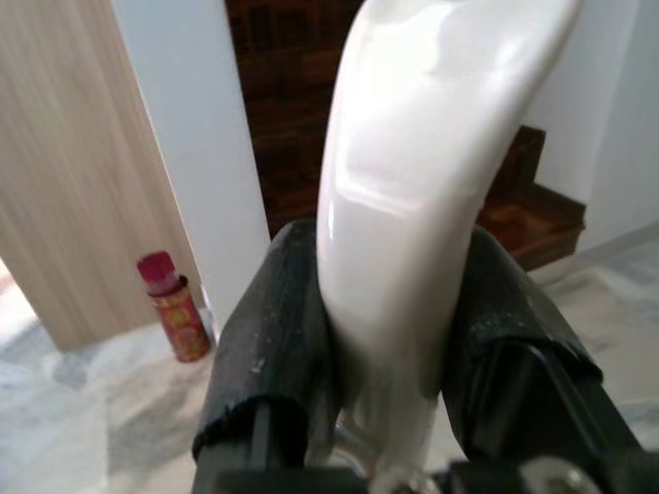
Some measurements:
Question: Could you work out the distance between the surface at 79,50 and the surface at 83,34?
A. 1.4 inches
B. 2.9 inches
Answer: A

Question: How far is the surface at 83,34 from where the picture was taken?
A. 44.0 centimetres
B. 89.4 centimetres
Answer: B

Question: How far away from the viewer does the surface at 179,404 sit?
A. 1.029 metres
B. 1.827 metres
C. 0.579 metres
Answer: A

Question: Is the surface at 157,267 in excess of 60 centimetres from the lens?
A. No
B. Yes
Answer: B

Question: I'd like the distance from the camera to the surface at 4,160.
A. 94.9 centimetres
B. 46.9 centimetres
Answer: A

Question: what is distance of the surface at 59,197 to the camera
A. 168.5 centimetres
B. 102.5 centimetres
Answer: B

